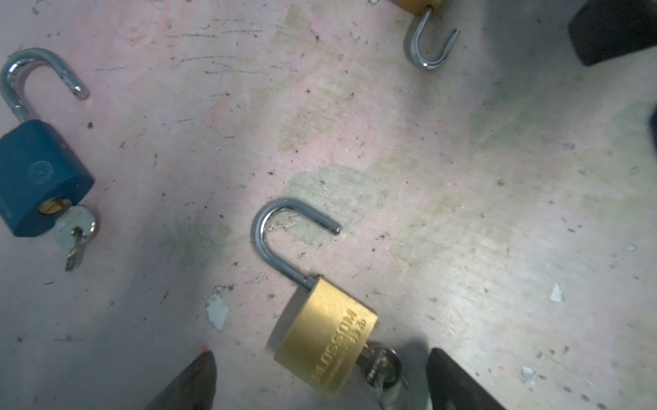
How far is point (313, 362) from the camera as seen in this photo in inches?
3.53

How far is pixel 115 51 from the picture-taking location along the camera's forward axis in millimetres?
121

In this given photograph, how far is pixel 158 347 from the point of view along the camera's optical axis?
103 mm

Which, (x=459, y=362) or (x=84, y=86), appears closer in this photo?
(x=459, y=362)

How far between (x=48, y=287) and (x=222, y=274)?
0.089 m

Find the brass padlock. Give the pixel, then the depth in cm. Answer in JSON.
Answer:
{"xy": [325, 336], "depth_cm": 9.1}

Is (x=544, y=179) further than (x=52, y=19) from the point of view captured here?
No

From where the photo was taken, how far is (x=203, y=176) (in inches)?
4.36

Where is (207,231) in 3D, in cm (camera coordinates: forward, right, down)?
(10.8, -5.5, 1.2)

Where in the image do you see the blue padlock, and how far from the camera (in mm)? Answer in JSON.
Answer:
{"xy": [33, 179], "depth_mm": 101}

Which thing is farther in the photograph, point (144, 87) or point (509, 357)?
point (144, 87)

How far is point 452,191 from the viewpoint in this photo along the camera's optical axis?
103mm

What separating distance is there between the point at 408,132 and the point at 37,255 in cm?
18.3

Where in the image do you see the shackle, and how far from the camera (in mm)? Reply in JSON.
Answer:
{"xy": [261, 234], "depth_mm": 105}

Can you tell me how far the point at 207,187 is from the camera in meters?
0.110

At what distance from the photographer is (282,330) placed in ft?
0.330

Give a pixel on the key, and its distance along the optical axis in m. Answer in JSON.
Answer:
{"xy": [380, 367], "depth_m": 0.094}

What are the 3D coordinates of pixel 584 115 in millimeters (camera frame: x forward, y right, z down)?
(103, 101, -33)

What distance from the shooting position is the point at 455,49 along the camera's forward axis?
0.109 m

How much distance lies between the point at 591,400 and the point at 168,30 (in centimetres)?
23.1

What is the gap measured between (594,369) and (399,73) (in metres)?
0.131
